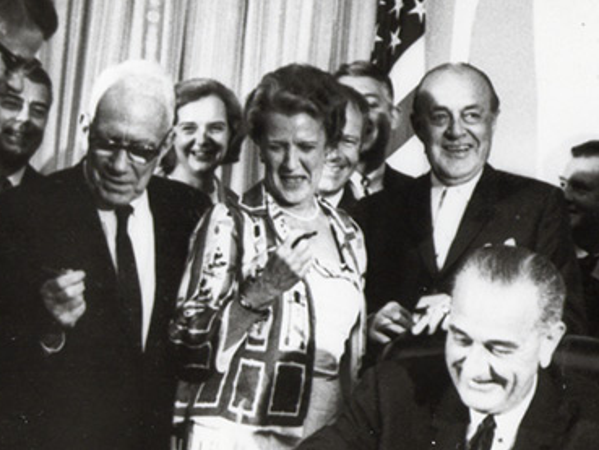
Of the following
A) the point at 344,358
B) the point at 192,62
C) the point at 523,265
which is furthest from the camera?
the point at 192,62

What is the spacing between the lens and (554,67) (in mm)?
4383

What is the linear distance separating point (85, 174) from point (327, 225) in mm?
682

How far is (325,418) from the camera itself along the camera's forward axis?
384 centimetres

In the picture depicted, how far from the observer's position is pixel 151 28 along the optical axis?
468 centimetres

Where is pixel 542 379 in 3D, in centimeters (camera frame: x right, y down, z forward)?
(47, 30, 269)

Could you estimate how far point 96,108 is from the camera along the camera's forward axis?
4360 mm

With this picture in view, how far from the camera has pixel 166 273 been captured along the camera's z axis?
3.98 metres

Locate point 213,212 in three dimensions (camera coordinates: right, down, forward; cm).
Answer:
(-24, -4, 409)

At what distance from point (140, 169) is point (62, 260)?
377 millimetres

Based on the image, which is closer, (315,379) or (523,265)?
(523,265)

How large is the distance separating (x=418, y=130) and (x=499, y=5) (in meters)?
0.70

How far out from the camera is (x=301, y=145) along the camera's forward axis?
417 cm

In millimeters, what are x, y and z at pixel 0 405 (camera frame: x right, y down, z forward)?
(-768, 472, 3834)

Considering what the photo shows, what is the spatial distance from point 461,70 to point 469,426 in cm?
155

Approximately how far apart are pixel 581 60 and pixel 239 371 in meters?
1.46

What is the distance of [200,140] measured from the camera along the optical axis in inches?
169

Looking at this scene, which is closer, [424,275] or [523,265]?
[523,265]

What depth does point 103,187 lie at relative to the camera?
159 inches

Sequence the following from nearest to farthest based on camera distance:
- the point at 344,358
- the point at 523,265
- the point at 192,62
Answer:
the point at 523,265, the point at 344,358, the point at 192,62

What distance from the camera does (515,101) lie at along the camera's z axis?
174 inches

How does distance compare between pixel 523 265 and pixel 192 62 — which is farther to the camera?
pixel 192 62

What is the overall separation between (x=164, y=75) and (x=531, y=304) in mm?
2058
